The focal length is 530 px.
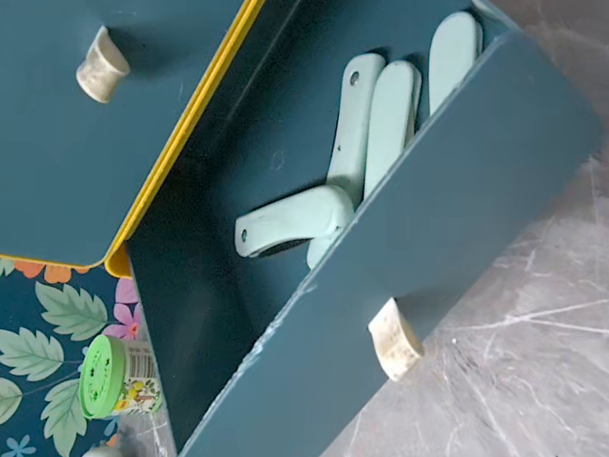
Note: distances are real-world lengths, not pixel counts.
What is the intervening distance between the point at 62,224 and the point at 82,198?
0.046 ft

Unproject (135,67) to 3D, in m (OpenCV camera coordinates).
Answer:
(-0.056, -0.053, 0.202)

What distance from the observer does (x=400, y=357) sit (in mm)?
165

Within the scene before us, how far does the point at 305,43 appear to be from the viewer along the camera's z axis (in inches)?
11.61

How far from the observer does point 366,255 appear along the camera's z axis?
15.7 cm

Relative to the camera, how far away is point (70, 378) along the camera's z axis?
630 mm

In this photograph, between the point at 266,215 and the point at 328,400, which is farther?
the point at 266,215

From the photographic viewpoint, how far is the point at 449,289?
0.186 m

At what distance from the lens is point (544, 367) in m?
0.234

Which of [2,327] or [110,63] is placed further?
[2,327]

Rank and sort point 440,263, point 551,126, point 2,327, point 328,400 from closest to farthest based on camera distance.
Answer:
point 551,126
point 440,263
point 328,400
point 2,327

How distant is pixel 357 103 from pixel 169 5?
8.6 cm

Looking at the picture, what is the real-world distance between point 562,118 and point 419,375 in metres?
0.180

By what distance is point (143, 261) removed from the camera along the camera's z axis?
269 millimetres

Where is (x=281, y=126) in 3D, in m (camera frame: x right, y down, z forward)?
(-0.009, -0.052, 0.296)

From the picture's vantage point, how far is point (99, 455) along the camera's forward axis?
1.710ft

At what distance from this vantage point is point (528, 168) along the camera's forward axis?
158 millimetres

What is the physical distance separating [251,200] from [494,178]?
0.172 meters

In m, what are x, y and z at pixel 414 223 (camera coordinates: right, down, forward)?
(0.034, -0.001, 0.156)

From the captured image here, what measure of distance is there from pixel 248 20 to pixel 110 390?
0.367 metres

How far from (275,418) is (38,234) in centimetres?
11.7

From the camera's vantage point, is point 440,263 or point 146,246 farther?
point 146,246

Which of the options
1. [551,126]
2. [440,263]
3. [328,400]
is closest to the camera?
[551,126]
